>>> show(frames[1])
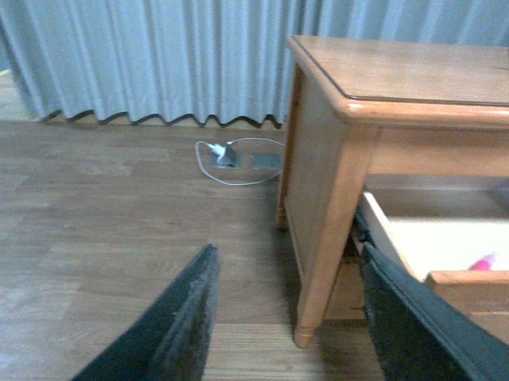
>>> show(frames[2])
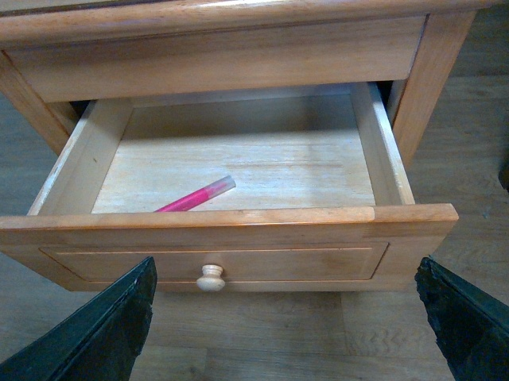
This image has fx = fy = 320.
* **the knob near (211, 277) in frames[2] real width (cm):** 1.9
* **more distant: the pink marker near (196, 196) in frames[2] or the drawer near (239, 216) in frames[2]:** pink marker
